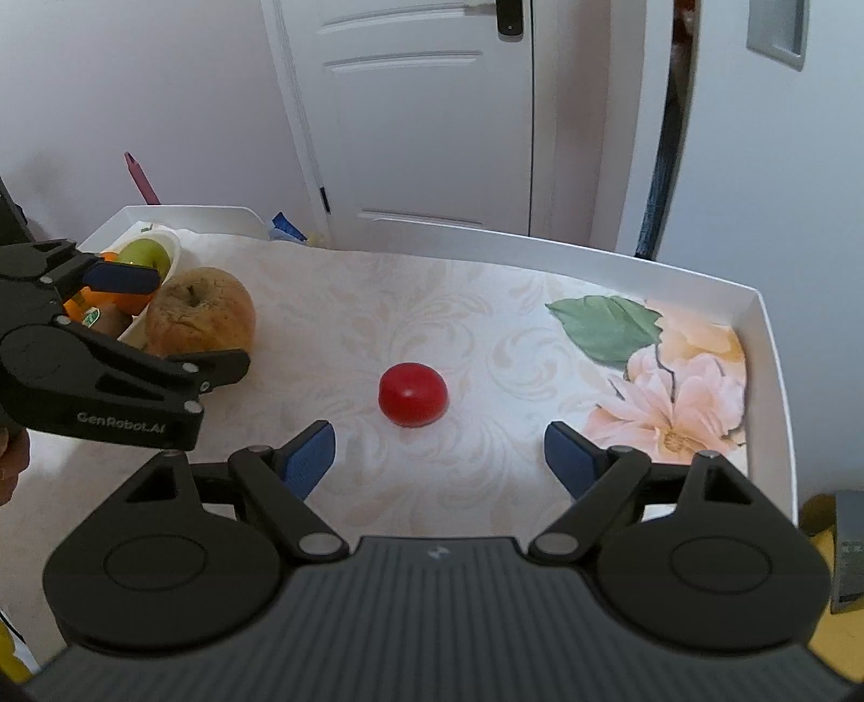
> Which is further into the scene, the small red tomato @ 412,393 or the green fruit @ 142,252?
green fruit
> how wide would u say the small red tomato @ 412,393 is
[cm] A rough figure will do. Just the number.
3
